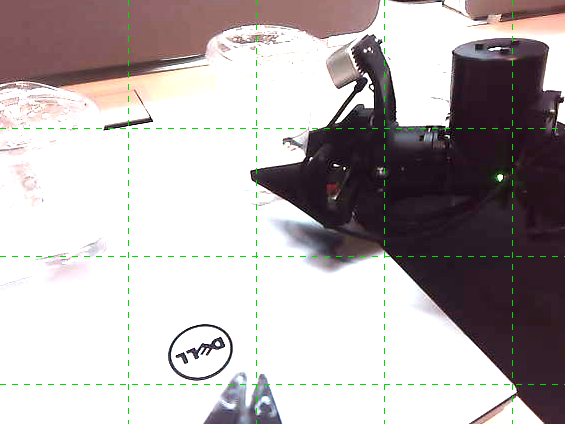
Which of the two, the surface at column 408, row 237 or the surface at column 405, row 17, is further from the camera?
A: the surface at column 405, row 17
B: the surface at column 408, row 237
A

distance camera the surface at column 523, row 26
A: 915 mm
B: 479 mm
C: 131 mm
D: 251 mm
A

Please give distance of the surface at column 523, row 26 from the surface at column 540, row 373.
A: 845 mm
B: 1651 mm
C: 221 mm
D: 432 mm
A

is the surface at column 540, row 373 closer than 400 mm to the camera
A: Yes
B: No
A

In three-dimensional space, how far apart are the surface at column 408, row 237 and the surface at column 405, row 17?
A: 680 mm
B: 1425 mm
A

